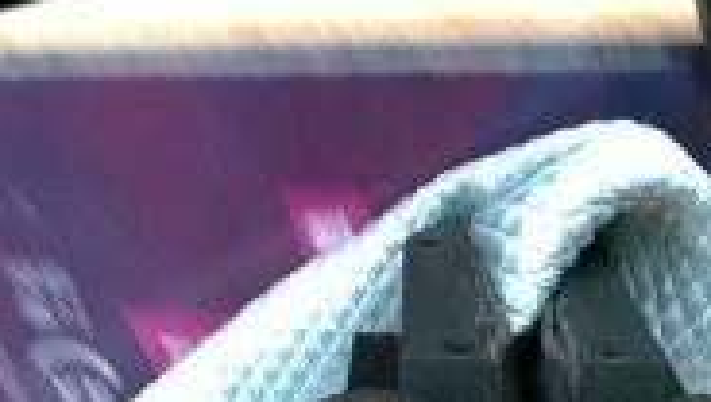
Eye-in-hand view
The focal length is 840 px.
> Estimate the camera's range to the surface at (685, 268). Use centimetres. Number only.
9.7
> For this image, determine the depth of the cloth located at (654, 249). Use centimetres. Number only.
9.9
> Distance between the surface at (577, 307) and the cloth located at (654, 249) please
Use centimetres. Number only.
1.8
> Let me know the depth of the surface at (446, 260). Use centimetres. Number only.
9.8
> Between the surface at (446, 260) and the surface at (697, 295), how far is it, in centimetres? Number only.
3.1
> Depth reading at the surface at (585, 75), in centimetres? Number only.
9.6
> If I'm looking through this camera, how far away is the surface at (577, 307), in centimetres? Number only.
8.7
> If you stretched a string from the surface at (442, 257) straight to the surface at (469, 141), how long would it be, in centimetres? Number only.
1.6
